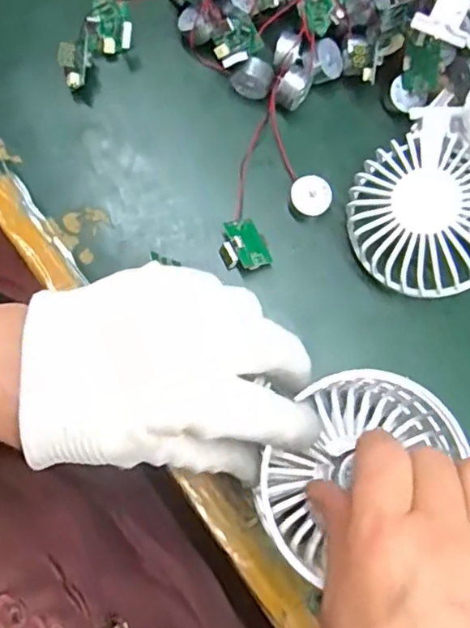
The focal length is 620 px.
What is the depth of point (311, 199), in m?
0.346
